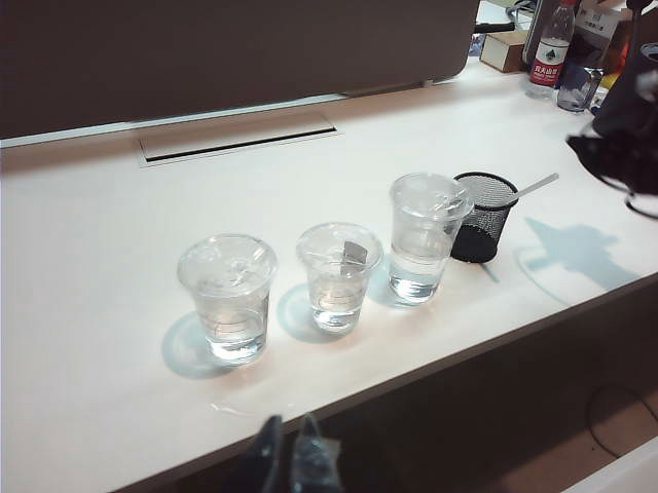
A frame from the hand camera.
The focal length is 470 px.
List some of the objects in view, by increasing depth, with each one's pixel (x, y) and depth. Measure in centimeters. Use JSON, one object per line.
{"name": "clear drinking glass", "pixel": [228, 278], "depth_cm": 44.9}
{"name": "clear drinking glass", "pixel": [338, 259], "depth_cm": 50.7}
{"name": "clear drinking glass", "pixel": [430, 210], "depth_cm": 51.1}
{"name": "black mesh pen holder", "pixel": [479, 233], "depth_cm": 65.5}
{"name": "clear drinking glass", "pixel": [580, 84], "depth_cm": 106.8}
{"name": "plastic water bottle", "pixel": [556, 35], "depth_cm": 108.9}
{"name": "small cardboard box", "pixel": [503, 51], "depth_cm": 127.3}

